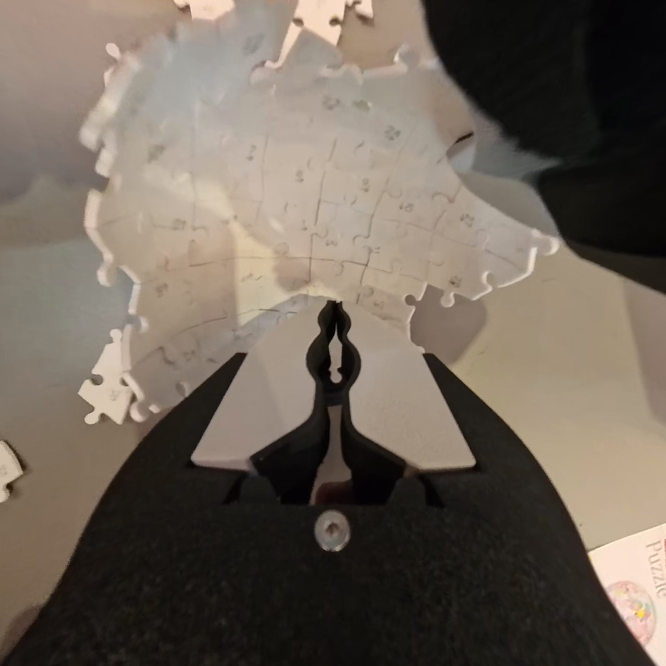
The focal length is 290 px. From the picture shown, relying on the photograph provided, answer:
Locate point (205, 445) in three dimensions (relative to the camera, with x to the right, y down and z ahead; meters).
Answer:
(-0.029, 0.025, 0.067)

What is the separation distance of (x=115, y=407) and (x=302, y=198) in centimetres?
13.4

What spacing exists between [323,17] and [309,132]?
119mm

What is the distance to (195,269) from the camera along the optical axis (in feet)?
0.350

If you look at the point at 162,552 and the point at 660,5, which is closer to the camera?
the point at 660,5

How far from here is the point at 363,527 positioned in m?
0.050

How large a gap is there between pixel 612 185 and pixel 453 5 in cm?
2.8

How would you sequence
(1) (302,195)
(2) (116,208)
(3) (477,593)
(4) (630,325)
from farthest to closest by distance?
(4) (630,325)
(1) (302,195)
(2) (116,208)
(3) (477,593)

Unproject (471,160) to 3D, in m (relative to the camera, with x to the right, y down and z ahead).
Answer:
(0.032, -0.040, 0.066)

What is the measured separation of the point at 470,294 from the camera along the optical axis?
121 mm

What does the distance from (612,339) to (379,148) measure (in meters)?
0.179

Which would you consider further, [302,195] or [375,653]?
[302,195]

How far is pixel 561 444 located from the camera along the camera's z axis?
0.170m

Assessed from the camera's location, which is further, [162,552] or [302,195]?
[302,195]

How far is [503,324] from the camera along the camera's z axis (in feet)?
0.546

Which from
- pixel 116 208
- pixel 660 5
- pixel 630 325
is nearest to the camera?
pixel 660 5

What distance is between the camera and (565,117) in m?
0.024

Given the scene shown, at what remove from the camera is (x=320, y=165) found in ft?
0.348

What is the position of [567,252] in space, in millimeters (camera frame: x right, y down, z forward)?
(138, -48, 169)

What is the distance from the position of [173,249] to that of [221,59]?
2.12 inches

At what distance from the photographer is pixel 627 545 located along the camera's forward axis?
0.569ft

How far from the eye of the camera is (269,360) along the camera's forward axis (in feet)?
0.299

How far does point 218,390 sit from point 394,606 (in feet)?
0.199
